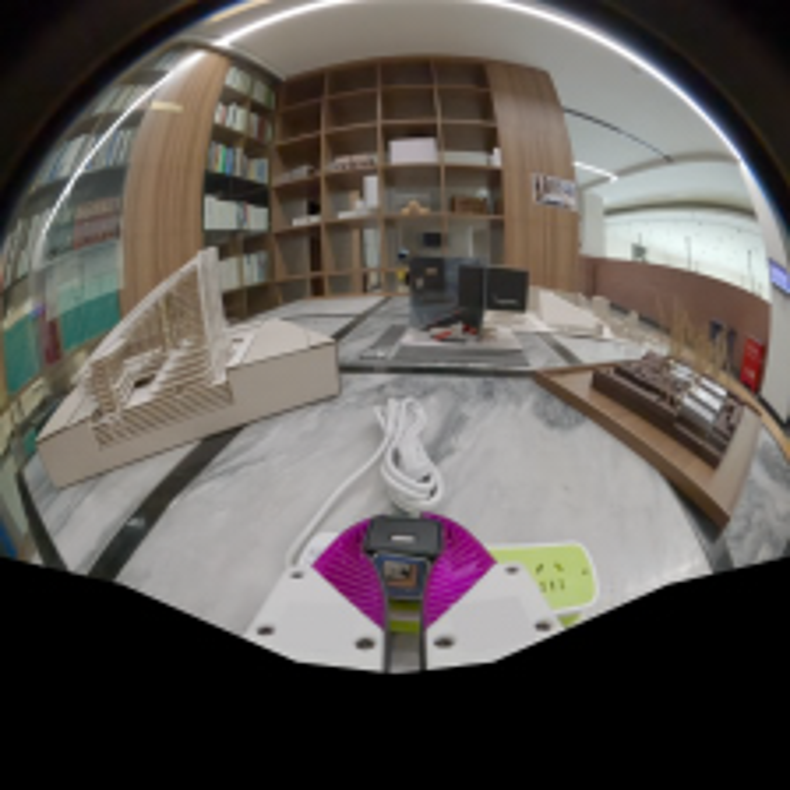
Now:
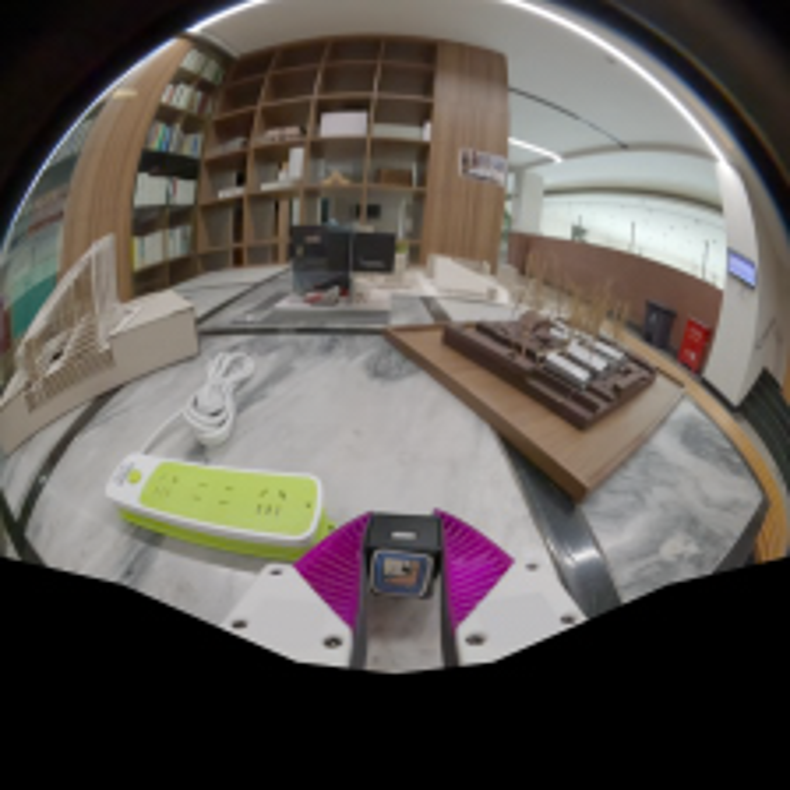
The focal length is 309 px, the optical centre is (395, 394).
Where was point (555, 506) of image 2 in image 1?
[707, 536]
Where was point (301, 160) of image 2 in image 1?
[376, 188]
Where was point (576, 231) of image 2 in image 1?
[637, 250]
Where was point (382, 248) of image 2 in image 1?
[515, 286]
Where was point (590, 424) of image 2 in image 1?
[719, 462]
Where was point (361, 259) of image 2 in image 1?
[495, 296]
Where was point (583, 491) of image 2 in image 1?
[726, 522]
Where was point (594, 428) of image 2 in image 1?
[720, 465]
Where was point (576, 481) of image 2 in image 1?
[722, 512]
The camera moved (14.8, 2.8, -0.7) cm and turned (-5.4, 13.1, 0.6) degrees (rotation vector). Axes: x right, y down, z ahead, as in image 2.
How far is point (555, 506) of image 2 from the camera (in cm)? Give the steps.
Match in image 1: (707, 536)
Lens distortion: too large to triangulate
Estimated depth ~ 23.5 cm
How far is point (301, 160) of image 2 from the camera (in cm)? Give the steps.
Match in image 1: (376, 188)
Lens distortion: too large to triangulate
Estimated depth ~ 204.0 cm
